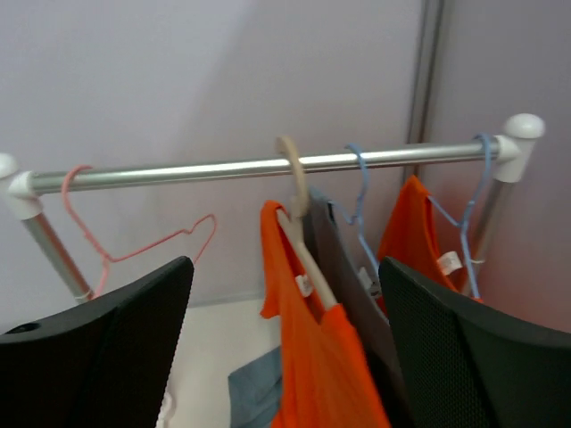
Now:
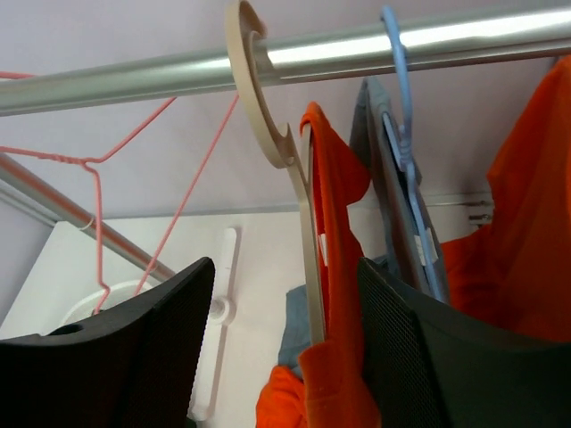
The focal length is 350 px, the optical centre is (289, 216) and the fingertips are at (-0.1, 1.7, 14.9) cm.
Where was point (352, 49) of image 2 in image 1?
[339, 158]
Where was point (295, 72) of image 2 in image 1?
[313, 167]
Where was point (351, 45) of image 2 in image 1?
[338, 157]
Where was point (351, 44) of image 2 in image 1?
[338, 156]
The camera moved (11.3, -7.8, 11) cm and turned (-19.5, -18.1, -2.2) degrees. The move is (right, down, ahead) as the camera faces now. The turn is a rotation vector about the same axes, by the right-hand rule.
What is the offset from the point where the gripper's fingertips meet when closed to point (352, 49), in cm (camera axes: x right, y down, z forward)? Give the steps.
Same point in image 1: (339, 158)
Lens distortion: small
Without the rotation = (339, 158) rotated by (19.5, 18.1, 2.2) degrees = (484, 11)
Shift in x = 484 - 352 = 132 px
Pixels from centre = 484 - 289 = 195 px
Depth = (focal length * move right - pixels from centre * move ahead) / shift = (350 * 11.3 - 195 * 11) / 132 = (3955 - 2145) / 132 = 1810 / 132 = 13.7 cm
Right of the camera = (x - centre x) * depth / focal length = (352 - 289) * 13.7 / 350 = 2.5 cm
Down from the camera = (y - centre y) * depth / focal length = (49 - 216) * 13.7 / 350 = -6.5 cm
Offset = (right, down, depth) - fingertips = (2.5, -6.5, 13.7) - (-0.1, 1.7, 14.9) = (2.6, -8.2, -1.2) cm
Would closing now pinch that exact spot? no
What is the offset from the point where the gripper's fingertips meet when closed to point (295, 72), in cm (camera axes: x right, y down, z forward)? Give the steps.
Same point in image 1: (313, 167)
Lens distortion: small
Without the rotation = (313, 167) rotated by (19.5, 18.1, 2.2) degrees = (447, 26)
Shift in x = 447 - 295 = 152 px
Pixels from centre = 447 - 289 = 158 px
Depth = (focal length * move right - pixels from centre * move ahead) / shift = (350 * 11.3 - 158 * 11) / 152 = (3955 - 1738) / 152 = 2217 / 152 = 14.6 cm
Right of the camera = (x - centre x) * depth / focal length = (295 - 289) * 14.6 / 350 = 0.3 cm
Down from the camera = (y - centre y) * depth / focal length = (72 - 216) * 14.6 / 350 = -6.0 cm
Offset = (right, down, depth) - fingertips = (0.3, -6.0, 14.6) - (-0.1, 1.7, 14.9) = (0.4, -7.7, -0.3) cm
Would closing now pinch that exact spot? no
